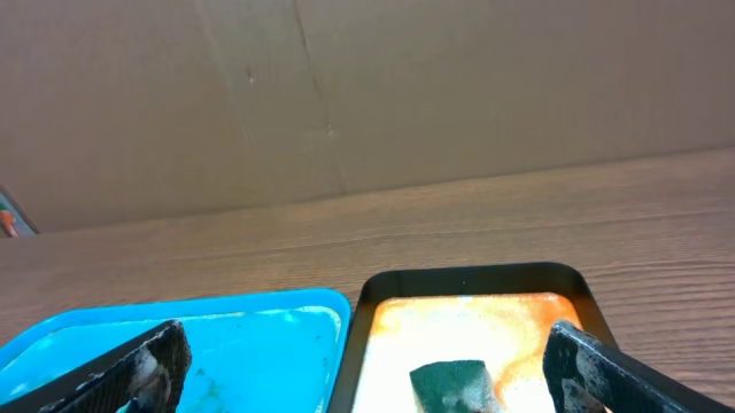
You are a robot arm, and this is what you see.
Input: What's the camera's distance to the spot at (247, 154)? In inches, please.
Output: Roughly 25.6 inches from the viewpoint.
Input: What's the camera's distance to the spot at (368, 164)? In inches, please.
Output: Roughly 24.7 inches from the viewpoint.
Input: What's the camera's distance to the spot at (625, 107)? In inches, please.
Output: Roughly 20.6 inches from the viewpoint.
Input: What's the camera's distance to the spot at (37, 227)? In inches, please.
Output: Roughly 33.1 inches from the viewpoint.
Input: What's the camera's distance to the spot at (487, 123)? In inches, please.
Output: Roughly 22.3 inches from the viewpoint.
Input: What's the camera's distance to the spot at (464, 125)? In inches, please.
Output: Roughly 22.6 inches from the viewpoint.
